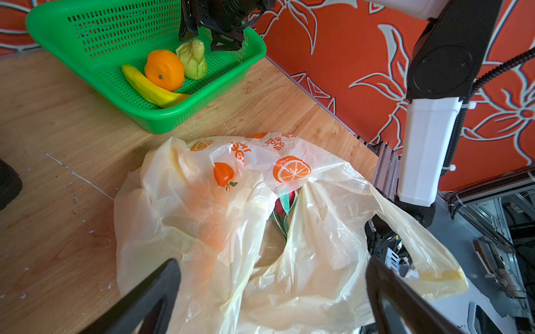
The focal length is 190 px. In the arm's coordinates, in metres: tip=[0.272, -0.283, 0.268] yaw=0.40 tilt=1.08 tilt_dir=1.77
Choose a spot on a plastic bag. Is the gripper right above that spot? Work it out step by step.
Plastic bag: pixel (196, 202)
Where the gripper would land: (229, 281)
Gap right in the image ≈ -0.047 m
Gap up in the image ≈ 0.085 m
Image right, in the arm's axes = (cos(yaw), sin(yaw)) = (cos(0.40), sin(0.40)) = (0.921, 0.389)
Image up, in the arm's axes = (-sin(yaw), cos(yaw)) = (-0.389, 0.921)
Move = gap right × image right + gap up × image up = -0.047 × (0.921, 0.389) + 0.085 × (-0.389, 0.921) = (-0.076, 0.060) m
Goal = tip + move = (0.272, -0.283) + (-0.076, 0.060) = (0.196, -0.223) m
Distance to move = √((-0.076)² + 0.060²) = 0.097 m
Lined up (within 0.02 m)? 0.097 ≥ 0.02, so no
